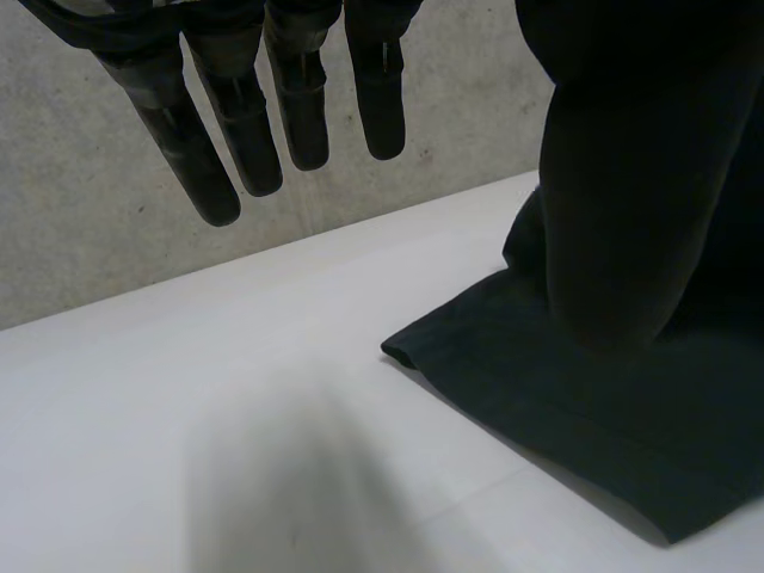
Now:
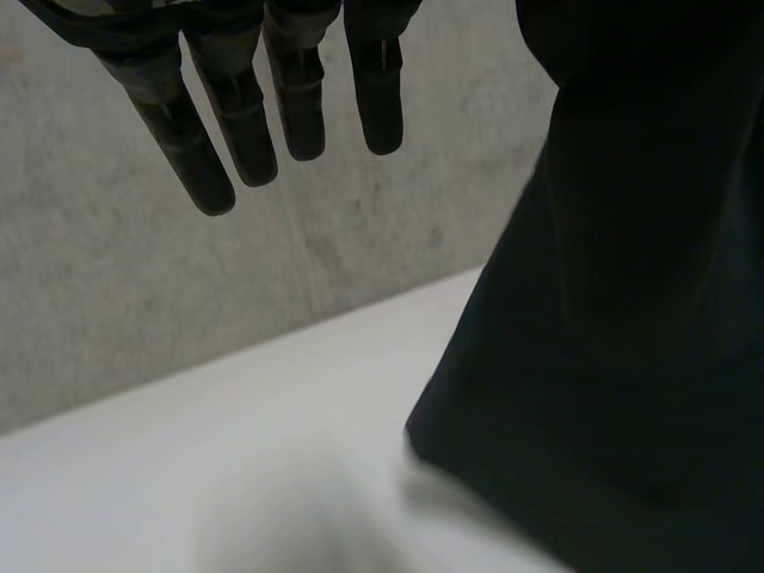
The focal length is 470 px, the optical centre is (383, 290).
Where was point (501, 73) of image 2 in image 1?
out of view
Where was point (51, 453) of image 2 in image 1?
[54, 341]
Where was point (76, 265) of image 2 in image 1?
[68, 166]
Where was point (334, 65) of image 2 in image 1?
out of view
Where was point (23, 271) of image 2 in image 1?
[14, 169]
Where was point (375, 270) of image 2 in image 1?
[365, 187]
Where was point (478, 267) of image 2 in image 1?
[468, 191]
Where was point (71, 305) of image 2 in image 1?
[64, 206]
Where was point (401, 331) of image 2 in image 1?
[388, 243]
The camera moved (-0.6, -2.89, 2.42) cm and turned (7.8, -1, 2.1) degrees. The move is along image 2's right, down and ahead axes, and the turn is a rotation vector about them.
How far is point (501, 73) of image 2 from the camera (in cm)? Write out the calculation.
Match in image 1: out of view, so can't triangulate
Depth by eye ≈ 74.7 cm
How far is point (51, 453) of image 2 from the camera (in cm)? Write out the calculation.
Match in image 1: (54, 341)
Lens distortion: small
With the camera's turn undone = (54, 341) rotated by (-7.8, 1, -2.1) degrees = (61, 418)
Shift in y = 418 − 453 = -35 px
Pixels from centre = 418 − 290 = 128 px
Depth = (focal length × move down − pixels from centre × move ahead) ÷ shift = (470 × (-2.89) − 128 × 2.42) ÷ (-35) = (-1358.3 − 309.76) ÷ (-35) = -1668.06 ÷ (-35) = 47.7 cm
